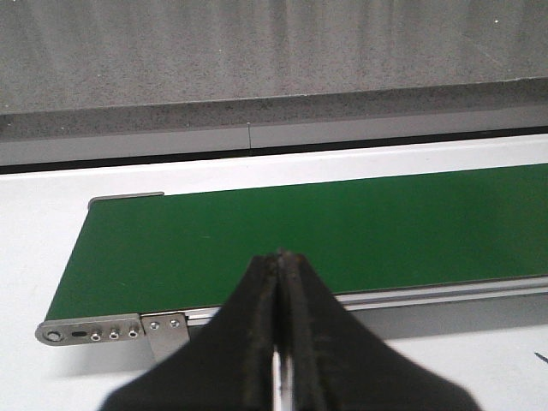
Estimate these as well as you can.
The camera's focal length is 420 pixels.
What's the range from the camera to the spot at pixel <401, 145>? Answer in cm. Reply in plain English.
The camera is separated from the spot at pixel <401, 145> by 66.8 centimeters.
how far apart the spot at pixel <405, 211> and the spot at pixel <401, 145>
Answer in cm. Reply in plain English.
Measured in 3D, the distance from the spot at pixel <405, 211> to the spot at pixel <401, 145> is 27.0 centimeters.
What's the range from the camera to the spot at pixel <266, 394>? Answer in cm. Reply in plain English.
The camera's distance to the spot at pixel <266, 394> comes out to 7.0 centimeters.
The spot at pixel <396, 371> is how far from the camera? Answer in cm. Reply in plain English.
The scene depth at the spot at pixel <396, 371> is 6.7 centimeters.
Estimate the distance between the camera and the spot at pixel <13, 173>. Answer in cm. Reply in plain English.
From the viewpoint of this photo, the spot at pixel <13, 173> is 60.3 centimeters away.
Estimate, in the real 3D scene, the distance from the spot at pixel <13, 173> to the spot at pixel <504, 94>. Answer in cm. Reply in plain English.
The distance of the spot at pixel <13, 173> from the spot at pixel <504, 94> is about 72.8 centimeters.
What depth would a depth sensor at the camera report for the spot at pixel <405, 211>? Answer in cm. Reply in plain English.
Relative to the camera, the spot at pixel <405, 211> sits at a depth of 42.2 centimeters.
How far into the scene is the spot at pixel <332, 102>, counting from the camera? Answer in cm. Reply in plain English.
The scene depth at the spot at pixel <332, 102> is 61.4 centimeters.
